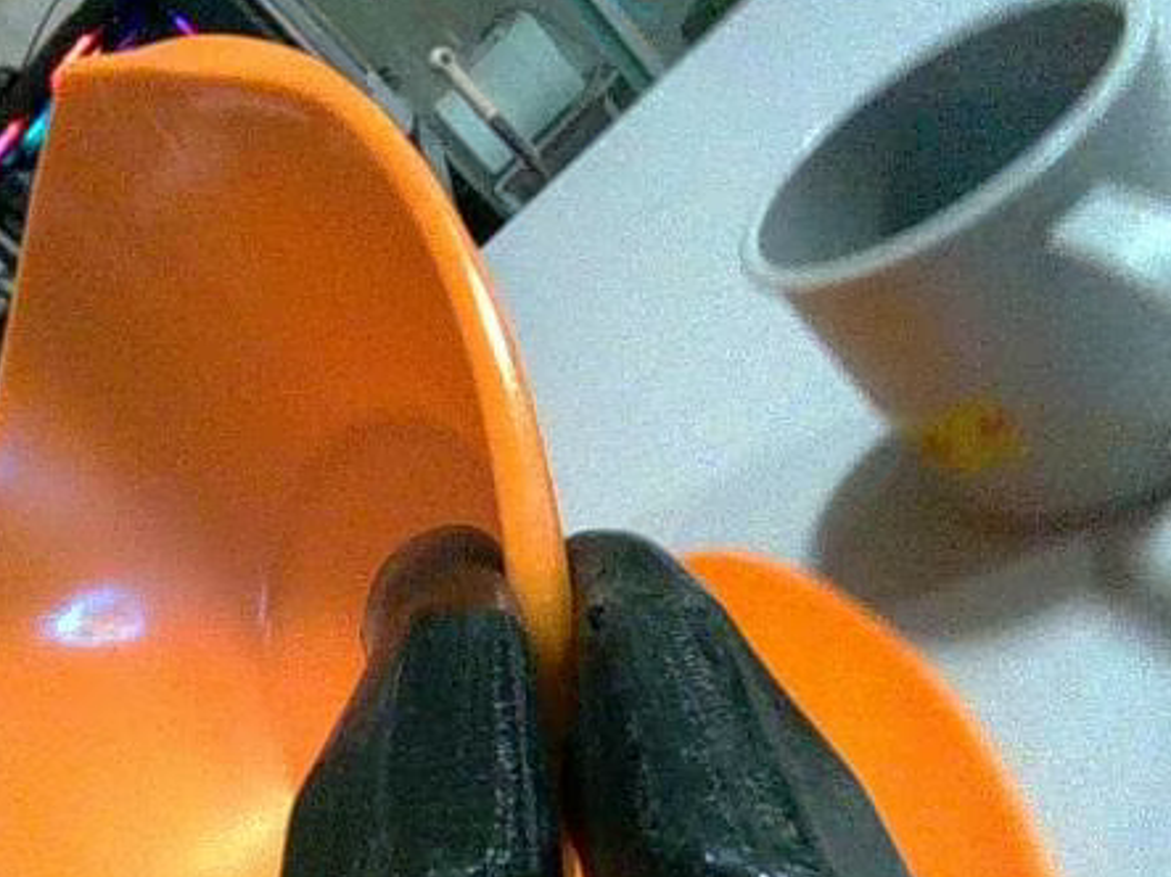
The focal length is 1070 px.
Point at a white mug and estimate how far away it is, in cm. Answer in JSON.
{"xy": [1008, 273], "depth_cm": 18.0}
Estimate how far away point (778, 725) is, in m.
0.066
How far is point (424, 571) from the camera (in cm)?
8.3
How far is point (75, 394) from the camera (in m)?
0.195
